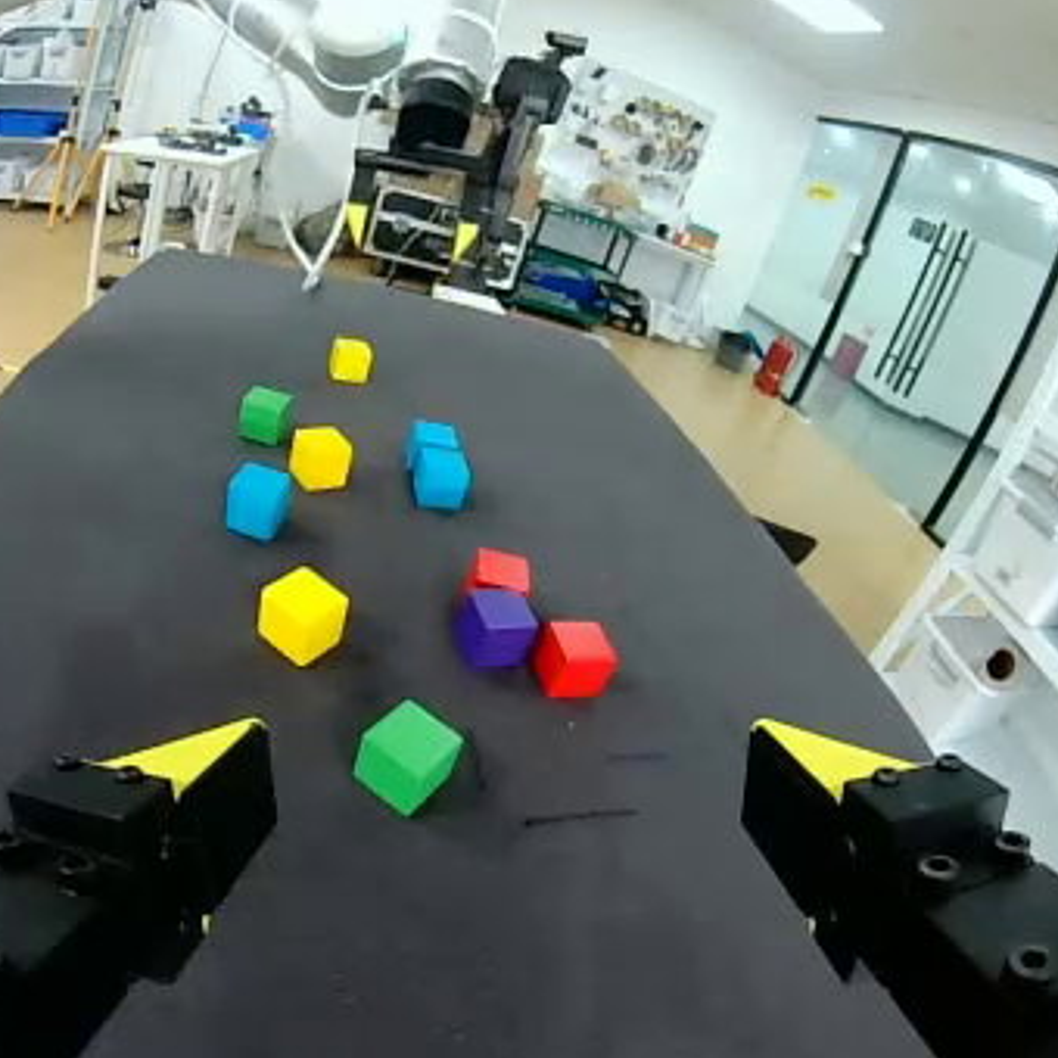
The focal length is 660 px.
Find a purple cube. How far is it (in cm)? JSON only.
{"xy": [496, 627], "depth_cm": 32.5}
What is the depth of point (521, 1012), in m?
0.183
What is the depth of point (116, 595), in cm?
28.1
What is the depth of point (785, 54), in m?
3.945
